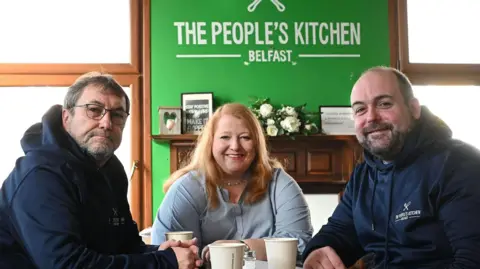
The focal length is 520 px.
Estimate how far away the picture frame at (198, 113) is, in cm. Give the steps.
Edge pixels: (196, 92), (196, 134)
Actual size ≈ 35.2 cm
Apparent size = 134 − 92 = 42 px
Depth = focal length × actual size ÷ apparent size = 520 × 35.2 ÷ 42 = 435.8 cm
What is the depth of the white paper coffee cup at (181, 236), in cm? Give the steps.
Edge pixels: (165, 236), (193, 236)
Actual size ≈ 8.6 cm
Apparent size = 193 − 165 = 28 px
Depth = focal length × actual size ÷ apparent size = 520 × 8.6 ÷ 28 = 159.7 cm
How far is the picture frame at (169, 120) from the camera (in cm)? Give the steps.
Edge pixels: (169, 107), (169, 134)
Actual size ≈ 23.0 cm
Apparent size = 134 − 107 = 27 px
Depth = focal length × actual size ÷ apparent size = 520 × 23.0 ÷ 27 = 443.0 cm
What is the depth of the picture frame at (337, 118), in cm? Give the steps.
Edge pixels: (320, 120), (353, 120)
Actual size ≈ 28.2 cm
Apparent size = 353 − 320 = 33 px
Depth = focal length × actual size ÷ apparent size = 520 × 28.2 ÷ 33 = 444.4 cm
